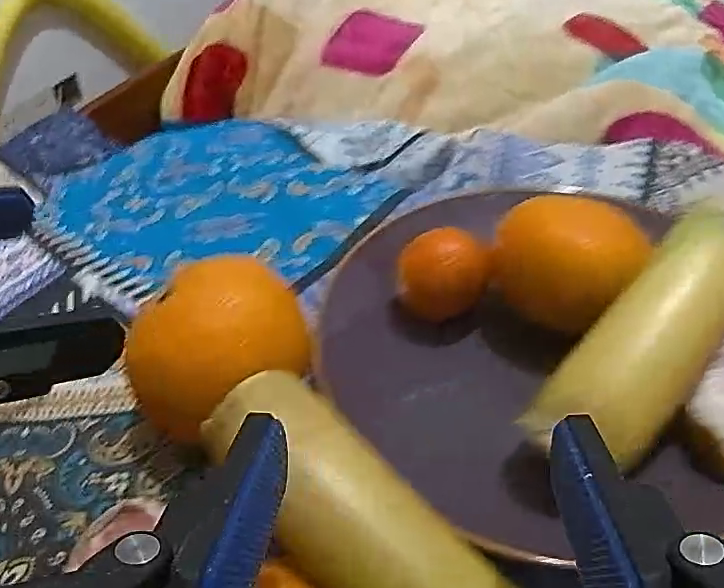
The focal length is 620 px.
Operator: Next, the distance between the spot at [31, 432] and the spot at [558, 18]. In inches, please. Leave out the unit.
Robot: 22.2
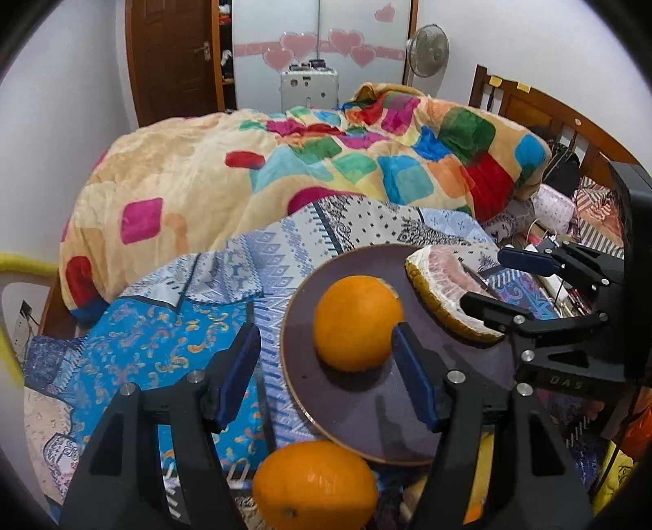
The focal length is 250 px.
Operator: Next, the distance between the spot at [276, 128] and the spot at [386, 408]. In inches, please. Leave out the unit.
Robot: 31.5
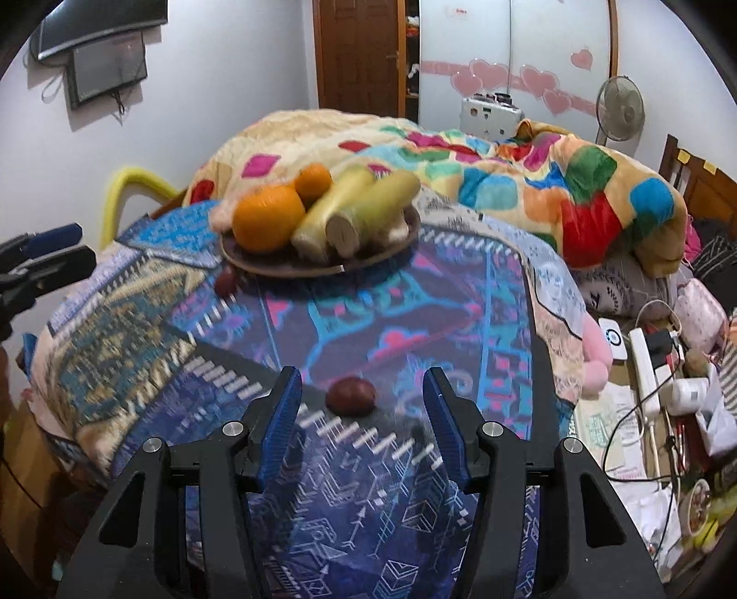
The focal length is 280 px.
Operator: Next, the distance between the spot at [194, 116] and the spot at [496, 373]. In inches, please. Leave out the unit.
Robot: 70.7
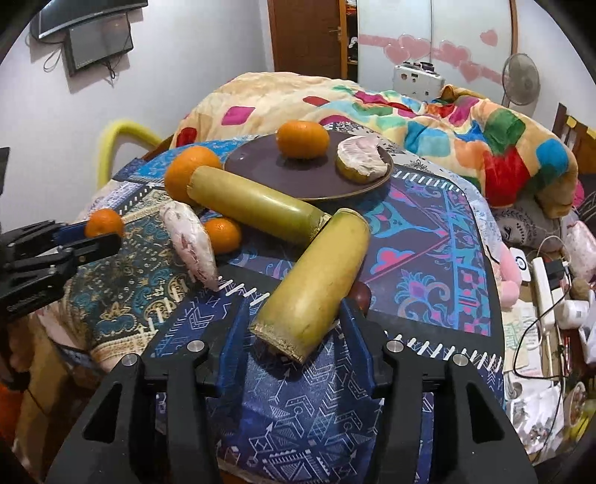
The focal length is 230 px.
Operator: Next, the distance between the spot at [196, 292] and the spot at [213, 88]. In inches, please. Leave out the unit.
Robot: 79.3
